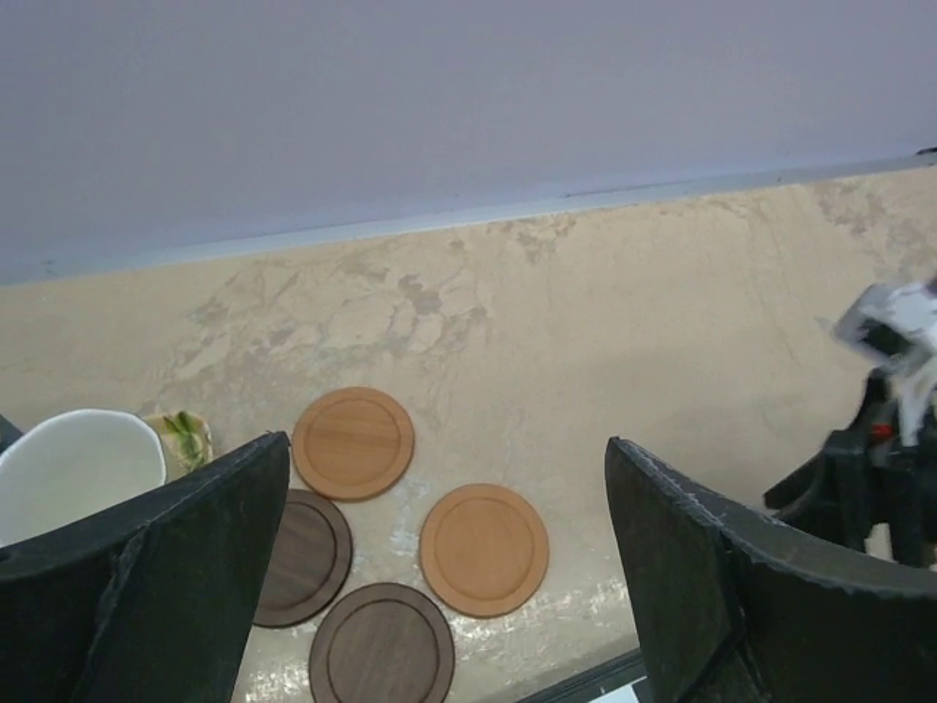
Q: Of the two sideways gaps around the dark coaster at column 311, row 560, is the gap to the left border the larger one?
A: no
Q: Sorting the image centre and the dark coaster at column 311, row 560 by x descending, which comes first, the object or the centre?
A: the centre
